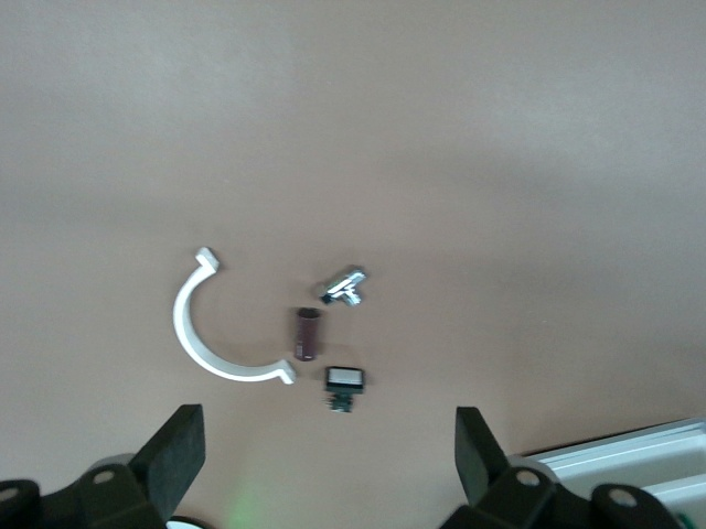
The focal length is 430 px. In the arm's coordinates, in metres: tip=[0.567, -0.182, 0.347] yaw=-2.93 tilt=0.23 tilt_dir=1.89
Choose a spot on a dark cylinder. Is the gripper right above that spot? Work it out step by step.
Dark cylinder: pixel (307, 334)
Spot straight below the gripper: (339, 229)
Error right in the picture ≈ -0.042 m
Error up in the picture ≈ -0.125 m
Picture right, in the arm's axes = (cos(yaw), sin(yaw)) = (cos(-2.93), sin(-2.93)) = (-0.978, -0.210)
Picture up, in the arm's axes = (-sin(yaw), cos(yaw)) = (0.210, -0.978)
Move = error right × picture right + error up × picture up = -0.042 × (-0.978, -0.210) + (-0.125) × (0.210, -0.978) = (0.015, 0.131) m
Target = tip + move = (0.567, -0.182) + (0.015, 0.131) = (0.582, -0.051) m
Distance to move = √(0.015² + 0.131²) = 0.132 m
Lined up (within 0.02 m)? 0.132 ≥ 0.02, so no
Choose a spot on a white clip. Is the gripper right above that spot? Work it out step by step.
White clip: pixel (193, 343)
Spot straight below the gripper: (339, 229)
Error right in the picture ≈ -0.186 m
Error up in the picture ≈ -0.137 m
Picture right, in the arm's axes = (cos(yaw), sin(yaw)) = (cos(-2.93), sin(-2.93)) = (-0.978, -0.210)
Picture up, in the arm's axes = (-sin(yaw), cos(yaw)) = (0.210, -0.978)
Move = error right × picture right + error up × picture up = -0.186 × (-0.978, -0.210) + (-0.137) × (0.210, -0.978) = (0.153, 0.173) m
Target = tip + move = (0.567, -0.182) + (0.153, 0.173) = (0.720, -0.009) m
Distance to move = √(0.153² + 0.173²) = 0.231 m
Lined up (within 0.02 m)? 0.231 ≥ 0.02, so no
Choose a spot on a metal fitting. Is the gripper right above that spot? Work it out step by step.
Metal fitting: pixel (344, 287)
Spot straight below the gripper: (339, 229)
Error right in the picture ≈ 0.005 m
Error up in the picture ≈ -0.064 m
Picture right, in the arm's axes = (cos(yaw), sin(yaw)) = (cos(-2.93), sin(-2.93)) = (-0.978, -0.210)
Picture up, in the arm's axes = (-sin(yaw), cos(yaw)) = (0.210, -0.978)
Move = error right × picture right + error up × picture up = 0.005 × (-0.978, -0.210) + (-0.064) × (0.210, -0.978) = (-0.018, 0.062) m
Target = tip + move = (0.567, -0.182) + (-0.018, 0.062) = (0.549, -0.120) m
Distance to move = √((-0.018)² + 0.062²) = 0.065 m
Lined up (within 0.02 m)? 0.065 ≥ 0.02, so no
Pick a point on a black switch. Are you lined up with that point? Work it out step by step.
Black switch: pixel (344, 386)
Spot straight below the gripper: (339, 229)
Error right in the picture ≈ 0.001 m
Error up in the picture ≈ -0.195 m
Picture right, in the arm's axes = (cos(yaw), sin(yaw)) = (cos(-2.93), sin(-2.93)) = (-0.978, -0.210)
Picture up, in the arm's axes = (-sin(yaw), cos(yaw)) = (0.210, -0.978)
Move = error right × picture right + error up × picture up = 0.001 × (-0.978, -0.210) + (-0.195) × (0.210, -0.978) = (-0.042, 0.191) m
Target = tip + move = (0.567, -0.182) + (-0.042, 0.191) = (0.525, 0.009) m
Distance to move = √((-0.042)² + 0.191²) = 0.196 m
Lined up (within 0.02 m)? 0.196 ≥ 0.02, so no
